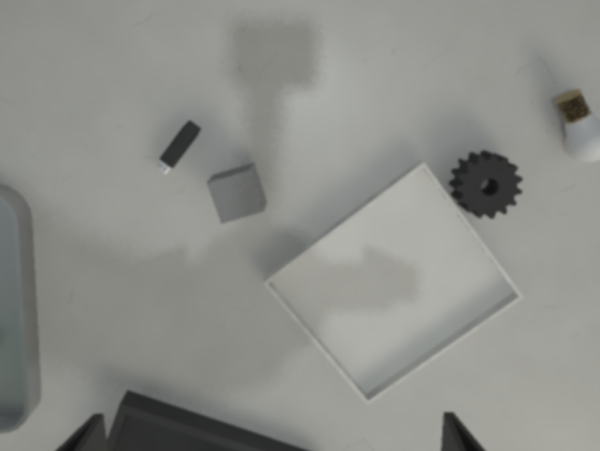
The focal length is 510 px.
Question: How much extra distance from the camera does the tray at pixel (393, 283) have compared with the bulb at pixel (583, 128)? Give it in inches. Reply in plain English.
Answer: Looks like 2.0 inches.

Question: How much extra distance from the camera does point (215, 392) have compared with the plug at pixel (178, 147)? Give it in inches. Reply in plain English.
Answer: Looks like 2.3 inches.

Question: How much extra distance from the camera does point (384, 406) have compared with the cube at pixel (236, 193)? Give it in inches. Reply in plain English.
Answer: Looks like 3.0 inches.

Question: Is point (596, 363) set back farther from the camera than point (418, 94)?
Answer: Yes.

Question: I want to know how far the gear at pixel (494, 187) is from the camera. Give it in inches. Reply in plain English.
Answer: It's 13.7 inches away.

